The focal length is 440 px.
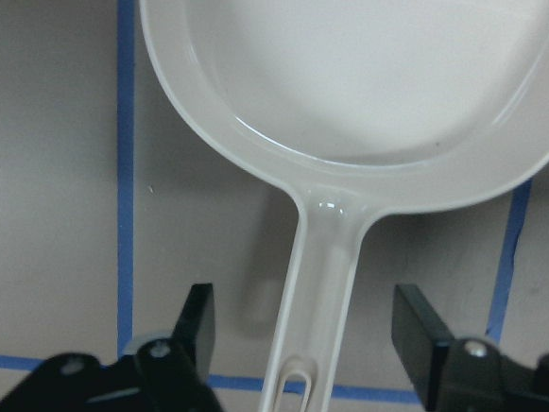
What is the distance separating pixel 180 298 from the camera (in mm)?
290

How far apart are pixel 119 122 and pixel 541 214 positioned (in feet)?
0.898

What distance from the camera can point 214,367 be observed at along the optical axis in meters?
0.296

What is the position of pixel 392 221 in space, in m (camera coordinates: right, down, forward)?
(0.076, 0.010, 0.280)

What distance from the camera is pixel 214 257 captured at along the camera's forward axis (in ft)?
0.938

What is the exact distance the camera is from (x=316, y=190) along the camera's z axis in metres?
0.202

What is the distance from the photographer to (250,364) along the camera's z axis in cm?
29.4

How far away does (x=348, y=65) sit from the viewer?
249 mm

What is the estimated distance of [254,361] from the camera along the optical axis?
294 mm

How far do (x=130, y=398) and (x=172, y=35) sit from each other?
0.588ft

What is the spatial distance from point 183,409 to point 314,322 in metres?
0.097

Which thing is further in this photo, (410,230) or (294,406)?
(410,230)

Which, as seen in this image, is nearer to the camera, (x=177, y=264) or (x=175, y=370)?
(x=175, y=370)

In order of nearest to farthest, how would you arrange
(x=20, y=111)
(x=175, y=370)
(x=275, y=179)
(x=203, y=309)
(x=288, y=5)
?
(x=175, y=370), (x=203, y=309), (x=275, y=179), (x=288, y=5), (x=20, y=111)

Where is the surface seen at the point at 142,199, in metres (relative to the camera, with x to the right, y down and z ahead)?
(-0.085, -0.004, 0.282)

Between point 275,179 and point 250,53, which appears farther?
point 250,53

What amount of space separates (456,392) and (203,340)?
0.221 ft

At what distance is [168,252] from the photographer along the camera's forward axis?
0.286 meters

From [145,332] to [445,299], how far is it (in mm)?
201

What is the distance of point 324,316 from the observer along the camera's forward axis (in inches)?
7.09

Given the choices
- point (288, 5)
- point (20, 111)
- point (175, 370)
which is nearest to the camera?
point (175, 370)

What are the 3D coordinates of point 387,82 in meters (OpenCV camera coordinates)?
(0.064, -0.070, 0.250)

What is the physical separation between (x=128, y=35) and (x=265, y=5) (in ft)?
0.293
